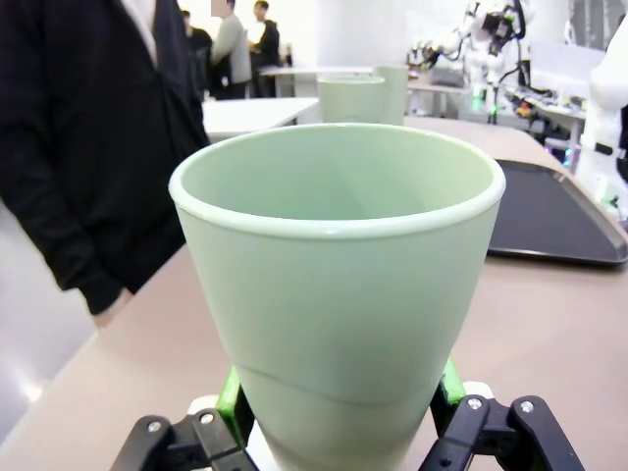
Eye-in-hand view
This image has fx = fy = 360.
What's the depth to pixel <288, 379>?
I'd estimate 8 cm.

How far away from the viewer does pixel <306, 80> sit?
I'd say 332 cm.

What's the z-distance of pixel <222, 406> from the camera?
10 cm from the camera.

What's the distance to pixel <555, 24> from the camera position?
About 310 cm from the camera.

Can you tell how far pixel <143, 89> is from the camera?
49 cm or so.

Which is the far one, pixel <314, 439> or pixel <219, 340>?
I think pixel <219, 340>.

